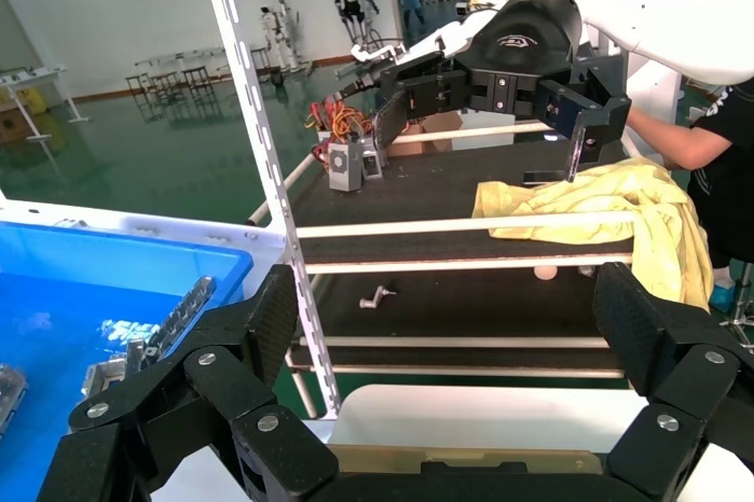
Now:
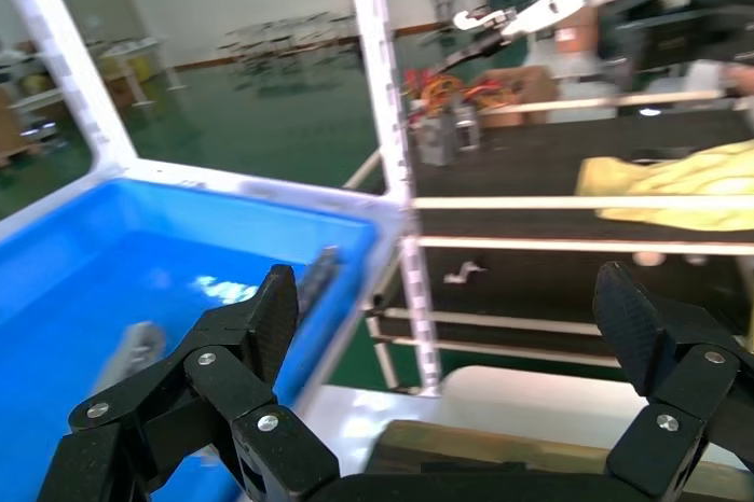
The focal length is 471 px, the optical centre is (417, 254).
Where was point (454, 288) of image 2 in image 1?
[368, 312]
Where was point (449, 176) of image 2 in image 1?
[353, 203]
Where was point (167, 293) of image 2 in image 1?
[35, 335]
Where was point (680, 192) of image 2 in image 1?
[557, 210]
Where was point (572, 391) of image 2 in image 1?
[458, 399]
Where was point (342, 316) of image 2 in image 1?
hidden
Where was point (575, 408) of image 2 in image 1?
[460, 415]
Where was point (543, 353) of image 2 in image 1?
[450, 369]
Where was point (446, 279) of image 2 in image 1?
[360, 304]
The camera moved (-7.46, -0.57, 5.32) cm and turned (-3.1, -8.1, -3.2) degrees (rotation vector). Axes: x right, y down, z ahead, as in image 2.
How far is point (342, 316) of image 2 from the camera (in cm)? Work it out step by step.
In image 1: hidden, so can't triangulate
Depth by eye: about 46.4 cm
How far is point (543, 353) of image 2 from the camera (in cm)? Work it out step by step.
In image 1: (450, 369)
Lens distortion: small
Corrected for the turn = (450, 369) rotated by (3.1, 8.1, 3.2) degrees = (511, 348)
Parallax in x = 511 - 543 = -32 px
Pixels from centre = 511 - 417 = 94 px
Depth = (focal length * move right - pixels from centre * move ahead) / parallax = (471 * (-7.46) - 94 * 5.32) / (-32) = (-3513.66 - 500.08) / (-32) = -4013.74 / (-32) = 125.4 cm
